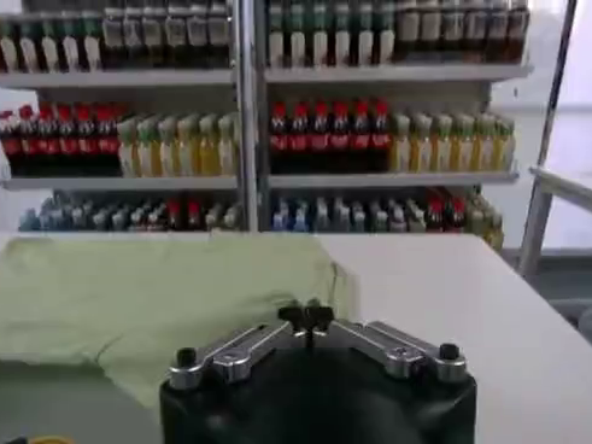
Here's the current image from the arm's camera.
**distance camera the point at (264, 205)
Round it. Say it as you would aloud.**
five feet

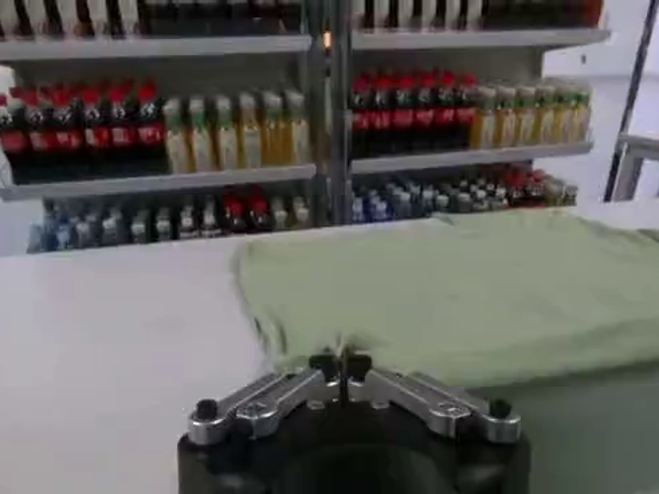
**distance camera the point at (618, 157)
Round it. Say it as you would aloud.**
five feet

